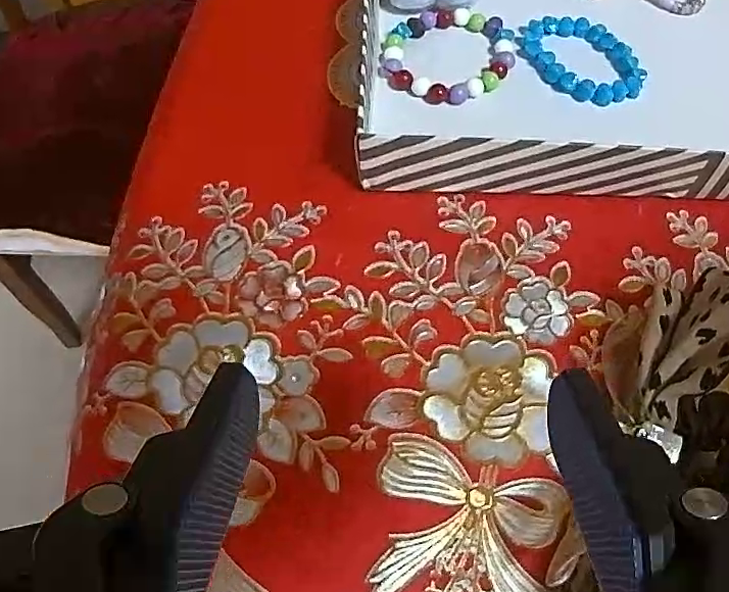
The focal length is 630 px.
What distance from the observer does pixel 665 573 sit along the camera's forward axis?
0.07 m

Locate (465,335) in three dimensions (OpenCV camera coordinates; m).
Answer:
(0.038, 0.015, 0.235)

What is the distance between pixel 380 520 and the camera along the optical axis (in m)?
0.21

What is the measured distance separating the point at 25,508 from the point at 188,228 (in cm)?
93.4

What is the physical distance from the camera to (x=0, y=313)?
3.600 ft

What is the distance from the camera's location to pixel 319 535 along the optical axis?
0.672ft

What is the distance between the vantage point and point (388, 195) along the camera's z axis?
0.27 m

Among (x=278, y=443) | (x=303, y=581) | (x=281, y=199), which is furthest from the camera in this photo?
(x=281, y=199)

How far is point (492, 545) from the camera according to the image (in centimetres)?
20.0

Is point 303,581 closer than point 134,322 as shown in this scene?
Yes

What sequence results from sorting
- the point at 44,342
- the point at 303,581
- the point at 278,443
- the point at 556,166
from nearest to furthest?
the point at 303,581 → the point at 278,443 → the point at 556,166 → the point at 44,342

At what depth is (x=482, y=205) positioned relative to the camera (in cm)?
26.1

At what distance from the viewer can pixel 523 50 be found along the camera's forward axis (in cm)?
30.0

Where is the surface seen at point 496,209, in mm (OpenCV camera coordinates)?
(56, -36, 260)

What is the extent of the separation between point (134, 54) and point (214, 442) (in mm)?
810

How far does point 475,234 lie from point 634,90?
11.9 centimetres

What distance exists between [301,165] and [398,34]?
0.298 feet

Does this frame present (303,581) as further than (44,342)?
No

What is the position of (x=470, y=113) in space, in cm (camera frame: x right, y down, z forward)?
(4.9, -8.4, 28.1)

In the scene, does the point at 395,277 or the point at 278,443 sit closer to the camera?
the point at 278,443

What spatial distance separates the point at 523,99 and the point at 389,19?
0.09m

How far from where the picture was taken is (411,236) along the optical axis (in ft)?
0.84

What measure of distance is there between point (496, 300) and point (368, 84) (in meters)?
0.11
